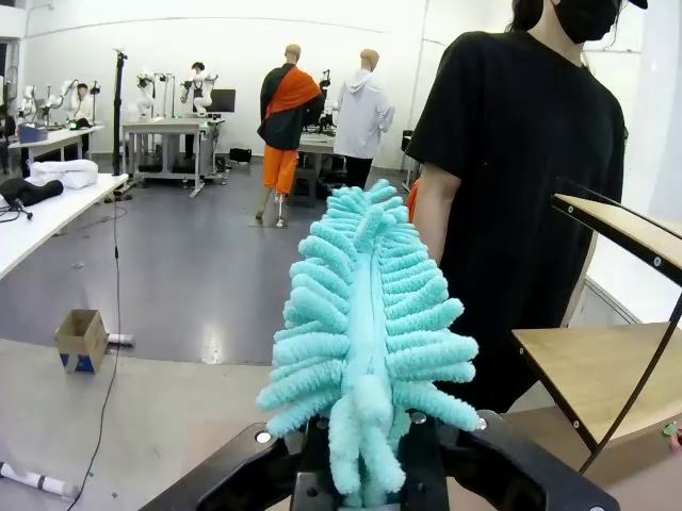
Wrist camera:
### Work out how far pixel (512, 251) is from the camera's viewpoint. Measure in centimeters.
roughly 63.0 cm

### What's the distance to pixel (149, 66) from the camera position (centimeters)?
roughly 468.4 cm

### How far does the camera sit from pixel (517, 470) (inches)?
roughly 3.1 in

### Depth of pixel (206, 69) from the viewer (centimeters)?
roughly 492.2 cm

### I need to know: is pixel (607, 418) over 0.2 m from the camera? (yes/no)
yes

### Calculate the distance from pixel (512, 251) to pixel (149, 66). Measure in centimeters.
roughly 608.7 cm

